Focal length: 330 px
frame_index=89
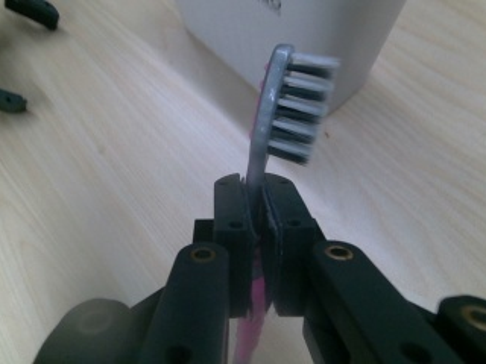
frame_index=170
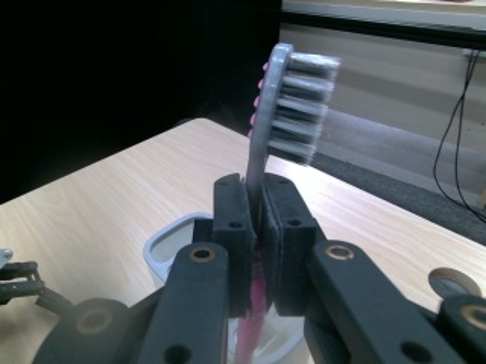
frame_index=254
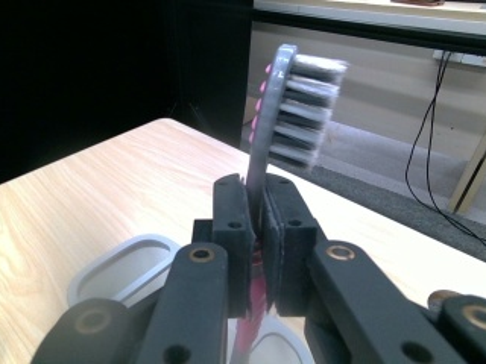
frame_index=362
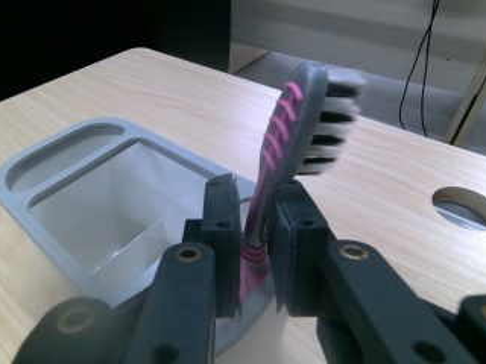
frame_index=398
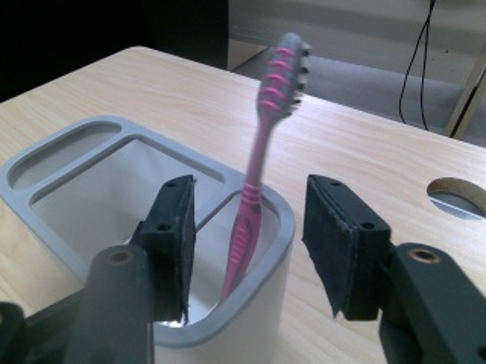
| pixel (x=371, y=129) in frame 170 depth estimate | 174.4 cm. |
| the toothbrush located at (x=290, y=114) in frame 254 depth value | 9.0 cm. |
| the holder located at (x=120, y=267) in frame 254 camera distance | 22.9 cm. |
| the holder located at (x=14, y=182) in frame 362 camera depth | 15.9 cm. |
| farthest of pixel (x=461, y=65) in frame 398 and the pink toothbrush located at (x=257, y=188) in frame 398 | Pixel (x=461, y=65) in frame 398. |
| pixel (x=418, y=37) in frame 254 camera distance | 86.7 cm. |
